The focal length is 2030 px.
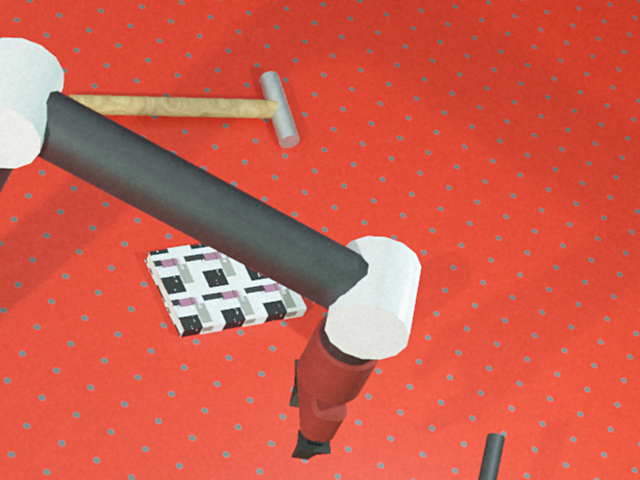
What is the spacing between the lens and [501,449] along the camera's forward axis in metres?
2.332

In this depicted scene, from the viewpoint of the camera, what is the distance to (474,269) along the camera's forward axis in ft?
8.730

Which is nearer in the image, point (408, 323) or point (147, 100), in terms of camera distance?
point (408, 323)

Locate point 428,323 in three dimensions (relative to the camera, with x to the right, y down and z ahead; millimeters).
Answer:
(138, 106, 2575)

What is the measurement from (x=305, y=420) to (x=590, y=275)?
0.800 m

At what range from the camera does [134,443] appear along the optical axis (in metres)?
2.306

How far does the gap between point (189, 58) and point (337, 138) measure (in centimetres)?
22.5

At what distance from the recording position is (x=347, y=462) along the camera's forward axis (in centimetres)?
239.6

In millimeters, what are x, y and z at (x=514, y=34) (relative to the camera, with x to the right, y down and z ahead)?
(285, -301, 2979)

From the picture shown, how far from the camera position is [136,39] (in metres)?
2.698

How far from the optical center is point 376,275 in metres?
1.916

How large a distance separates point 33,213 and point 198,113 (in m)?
0.291

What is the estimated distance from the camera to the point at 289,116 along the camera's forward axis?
8.775 ft

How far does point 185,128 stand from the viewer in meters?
2.631

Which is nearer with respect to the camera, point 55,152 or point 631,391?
point 55,152

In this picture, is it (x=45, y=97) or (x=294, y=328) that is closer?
(x=45, y=97)

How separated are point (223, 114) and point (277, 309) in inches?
12.22
